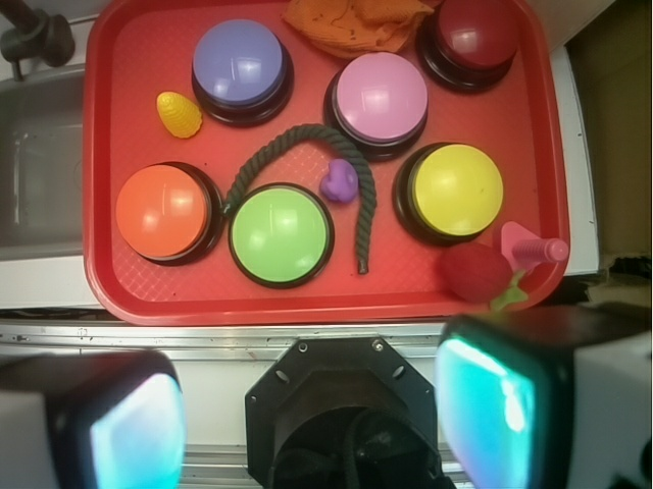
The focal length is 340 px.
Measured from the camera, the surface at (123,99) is 289 millimetres away.
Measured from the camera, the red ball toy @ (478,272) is 249 millimetres away.
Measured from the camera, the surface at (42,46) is 270 millimetres away.
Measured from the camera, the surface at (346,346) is 273 millimetres away.
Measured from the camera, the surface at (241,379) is 285 millimetres away.
